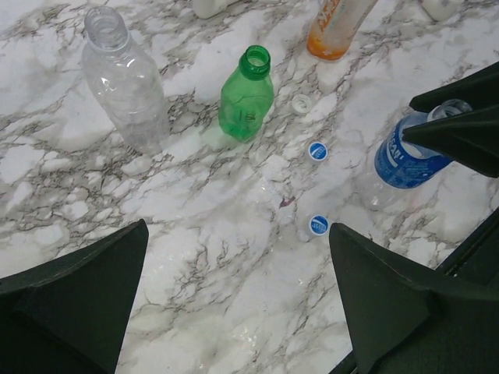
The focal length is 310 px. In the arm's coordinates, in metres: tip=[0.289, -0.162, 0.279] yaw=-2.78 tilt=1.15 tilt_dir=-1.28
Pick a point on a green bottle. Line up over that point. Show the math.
Green bottle: pixel (245, 97)
Going straight down, the gripper lands at: (217, 258)
Offset right in the picture: about 0.022 m
Offset up in the picture: about 0.162 m
Picture right, in the arm's axes = (cos(yaw), sin(yaw)) = (cos(-2.78), sin(-2.78)) = (-0.935, -0.354)
Picture up, in the arm's axes = (-sin(yaw), cos(yaw)) = (0.354, -0.935)
Move = offset right * picture right + offset up * picture up = 0.022 * (-0.935, -0.354) + 0.162 * (0.354, -0.935) = (0.037, -0.159) m
Goal = tip + move = (0.289, -0.162) + (0.037, -0.159) = (0.326, -0.321) m
Distance to move = sqrt(0.037^2 + (-0.159)^2) = 0.163 m
Lined up already (within 0.02 m)? 0.163 >= 0.02, so no
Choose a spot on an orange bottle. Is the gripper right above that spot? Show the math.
Orange bottle: pixel (335, 30)
Going straight down, the gripper lands at: (217, 258)
Offset right in the picture: about 0.153 m
Offset up in the picture: about 0.305 m
Picture right, in the arm's axes = (cos(yaw), sin(yaw)) = (cos(-2.78), sin(-2.78)) = (-0.935, -0.354)
Picture up, in the arm's axes = (-sin(yaw), cos(yaw)) = (0.354, -0.935)
Move = offset right * picture right + offset up * picture up = 0.153 * (-0.935, -0.354) + 0.305 * (0.354, -0.935) = (-0.035, -0.339) m
Goal = tip + move = (0.289, -0.162) + (-0.035, -0.339) = (0.254, -0.501) m
Distance to move = sqrt((-0.035)^2 + (-0.339)^2) = 0.341 m
Lined up (within 0.02 m)? 0.341 >= 0.02, so no
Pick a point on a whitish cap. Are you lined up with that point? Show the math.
Whitish cap: pixel (302, 102)
Going straight down, the gripper lands at: (217, 258)
Offset right in the picture: about 0.122 m
Offset up in the picture: about 0.232 m
Picture right, in the arm's axes = (cos(yaw), sin(yaw)) = (cos(-2.78), sin(-2.78)) = (-0.935, -0.354)
Picture up, in the arm's axes = (-sin(yaw), cos(yaw)) = (0.354, -0.935)
Move = offset right * picture right + offset up * picture up = 0.122 * (-0.935, -0.354) + 0.232 * (0.354, -0.935) = (-0.032, -0.260) m
Goal = tip + move = (0.289, -0.162) + (-0.032, -0.260) = (0.257, -0.422) m
Distance to move = sqrt((-0.032)^2 + (-0.260)^2) = 0.262 m
Lined up (within 0.02 m)? 0.262 >= 0.02, so no
